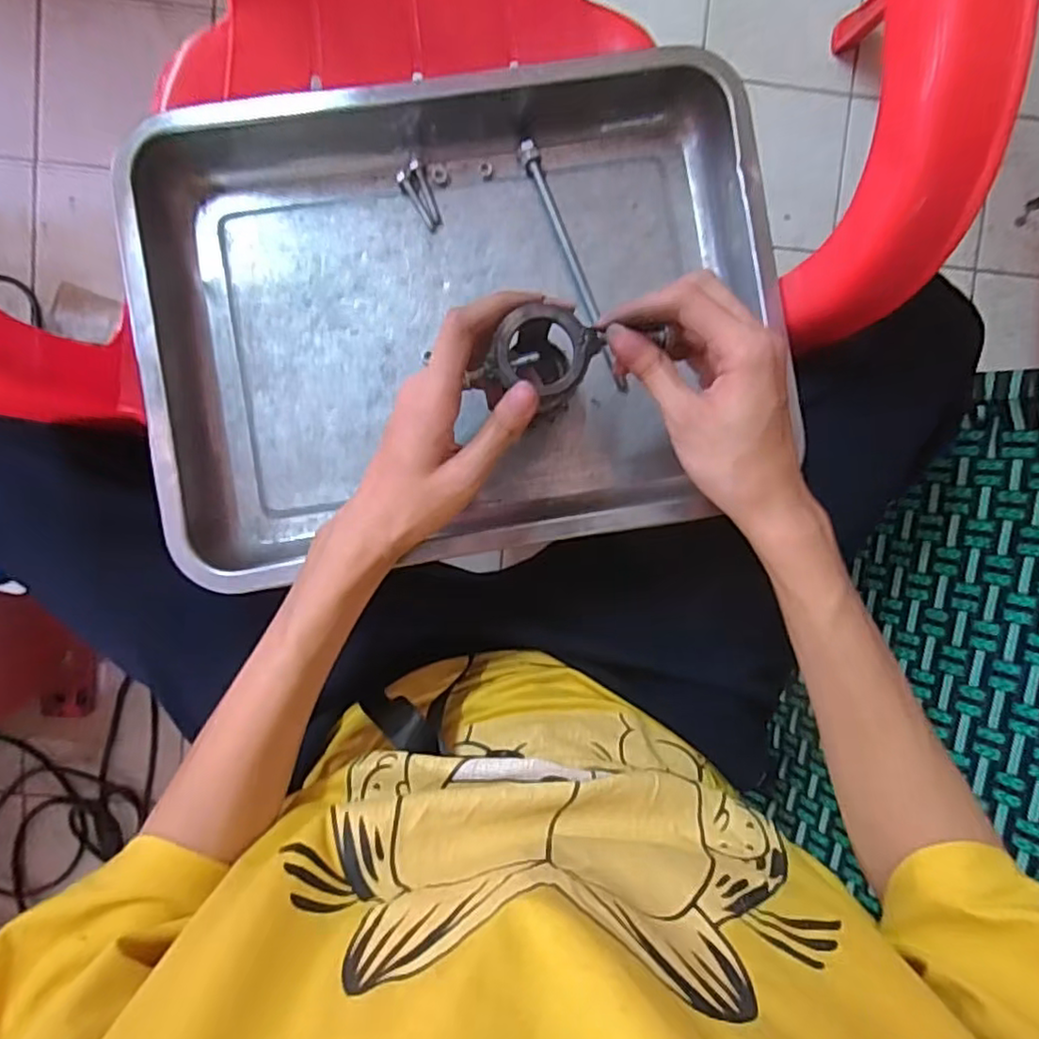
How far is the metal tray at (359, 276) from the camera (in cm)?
41.4
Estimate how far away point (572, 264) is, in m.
0.422
